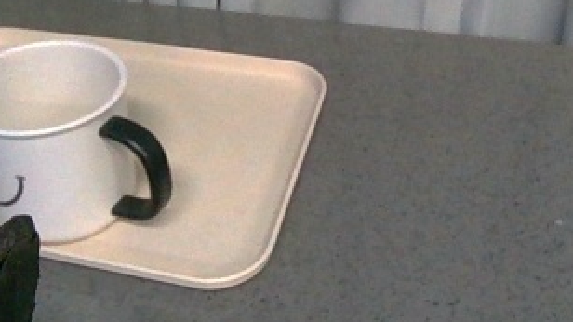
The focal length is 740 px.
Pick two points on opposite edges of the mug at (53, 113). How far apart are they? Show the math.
Actual span ~ 12.1 cm
Endpoints: (28, 42), (95, 232)
Apparent span = sqrt((95 - 28)**2 + (232 - 42)**2) = 201 px
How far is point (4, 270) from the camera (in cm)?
8.7
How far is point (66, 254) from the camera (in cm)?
41.2
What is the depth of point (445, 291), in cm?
39.7
